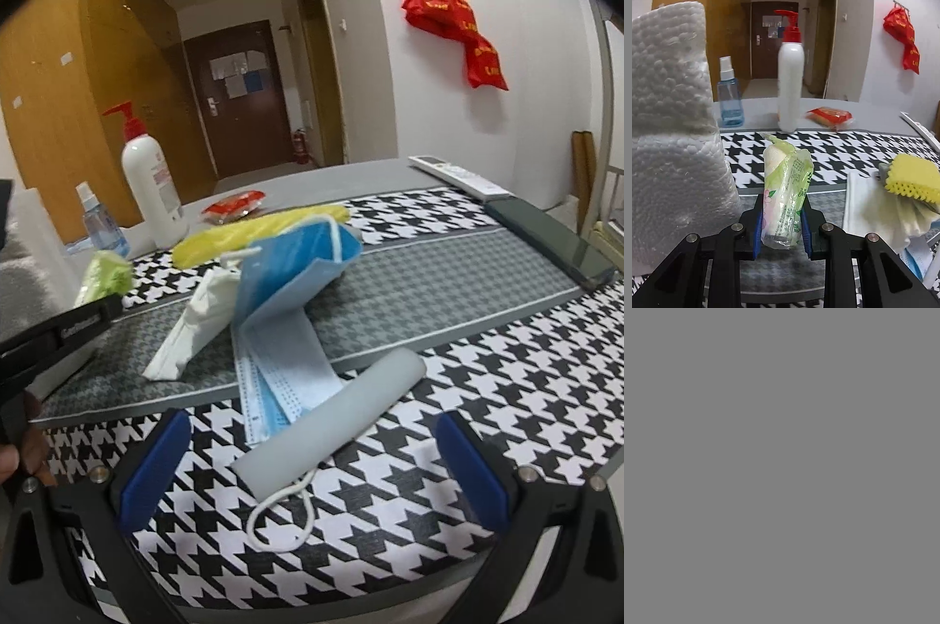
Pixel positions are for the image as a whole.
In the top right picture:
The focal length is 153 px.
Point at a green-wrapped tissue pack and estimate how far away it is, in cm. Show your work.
Location: (786, 194)
Edge pixels: (763, 191), (807, 191)
Apparent size = 807 - 763 = 44 px
Real size ≈ 3.1 cm
Distance from the camera = focal length * real size / apparent size = 153 * 3.1 / 44 = 10.8 cm
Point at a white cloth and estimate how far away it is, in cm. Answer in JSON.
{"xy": [887, 214], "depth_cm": 14.1}
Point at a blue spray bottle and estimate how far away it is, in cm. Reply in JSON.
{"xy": [729, 95], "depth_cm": 23.4}
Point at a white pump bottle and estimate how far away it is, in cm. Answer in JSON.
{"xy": [790, 83], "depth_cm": 19.7}
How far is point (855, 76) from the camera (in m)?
1.117
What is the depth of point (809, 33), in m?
2.188
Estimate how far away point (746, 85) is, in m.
2.764
